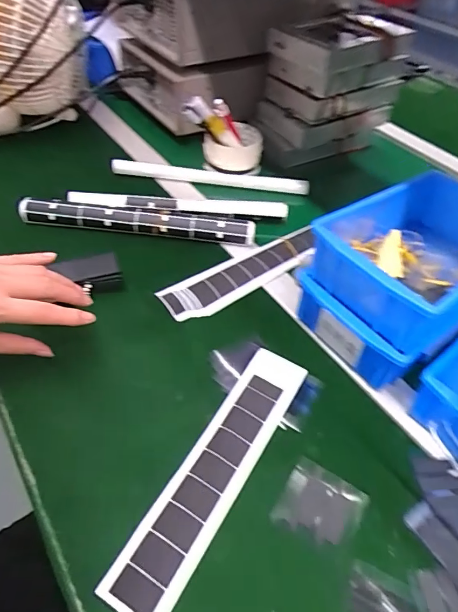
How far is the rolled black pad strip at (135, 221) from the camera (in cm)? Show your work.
Opposite edges: (17, 209), (255, 233)
Physical span ≈ 30.8 cm
Span in pixels = √((255 − 17)² + (233 − 209)²) = 239 px
Focal length ≈ 430 px
Distance from the camera = focal length × physical span / span in pixels = 430 × 30.8 / 239 = 55.4 cm
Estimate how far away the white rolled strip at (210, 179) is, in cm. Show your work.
Opposite edges: (111, 167), (309, 188)
Physical span ≈ 29.8 cm
Span in pixels = √((309 − 111)² + (188 − 167)²) = 199 px
Distance from the camera = focal length × physical span / span in pixels = 430 × 29.8 / 199 = 64.4 cm
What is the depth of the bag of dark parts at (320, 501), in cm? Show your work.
Opposite edges: (283, 488), (359, 527)
Physical span ≈ 6.8 cm
Span in pixels = √((359 − 283)² + (527 − 488)²) = 85 px
Distance from the camera = focal length × physical span / span in pixels = 430 × 6.8 / 85 = 34.4 cm
